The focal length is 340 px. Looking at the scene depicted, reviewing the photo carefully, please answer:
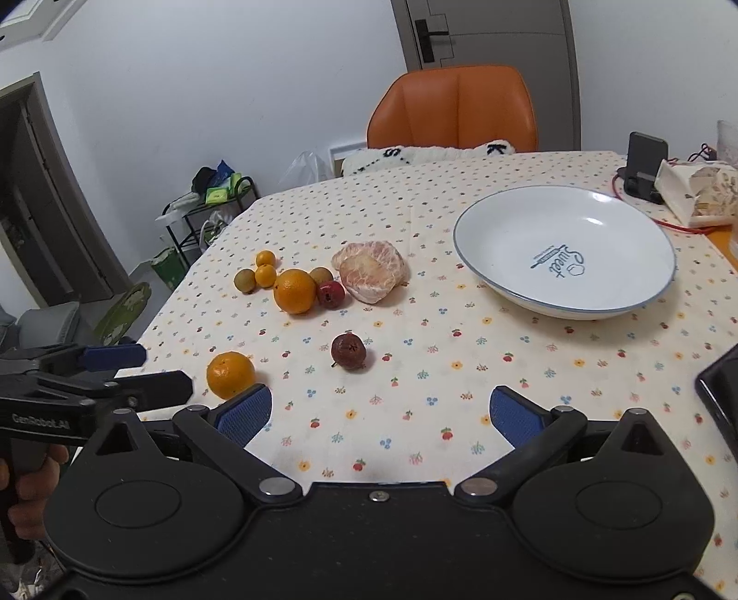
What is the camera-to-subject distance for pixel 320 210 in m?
0.51

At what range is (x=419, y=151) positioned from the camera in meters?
0.82

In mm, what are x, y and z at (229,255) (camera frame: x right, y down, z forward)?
(-222, -73, 473)

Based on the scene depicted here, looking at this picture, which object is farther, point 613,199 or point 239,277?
point 239,277

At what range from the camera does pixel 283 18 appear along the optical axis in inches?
49.74

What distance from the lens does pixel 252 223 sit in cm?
54.8

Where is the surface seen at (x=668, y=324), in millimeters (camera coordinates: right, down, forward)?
(237, 16, 209)

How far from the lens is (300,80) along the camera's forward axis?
1.51m

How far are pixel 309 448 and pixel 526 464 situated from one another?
0.591 ft

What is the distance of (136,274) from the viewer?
7.753 ft

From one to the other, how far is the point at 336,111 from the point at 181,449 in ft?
6.18

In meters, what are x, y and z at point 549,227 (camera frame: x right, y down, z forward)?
(0.181, -0.083, 0.330)

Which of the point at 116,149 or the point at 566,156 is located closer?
the point at 566,156

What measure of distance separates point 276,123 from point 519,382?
75.65 inches

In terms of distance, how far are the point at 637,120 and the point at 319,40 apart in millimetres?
1518

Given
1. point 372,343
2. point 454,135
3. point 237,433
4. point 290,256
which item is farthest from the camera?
point 454,135

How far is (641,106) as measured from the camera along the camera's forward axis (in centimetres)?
84.3

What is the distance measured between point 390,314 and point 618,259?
22.4 cm

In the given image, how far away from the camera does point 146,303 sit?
2060 mm

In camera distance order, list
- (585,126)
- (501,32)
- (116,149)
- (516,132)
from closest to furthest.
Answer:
(516,132) < (501,32) < (585,126) < (116,149)

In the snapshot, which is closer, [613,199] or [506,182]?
[613,199]

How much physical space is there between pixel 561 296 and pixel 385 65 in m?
1.68

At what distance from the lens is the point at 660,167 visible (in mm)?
312
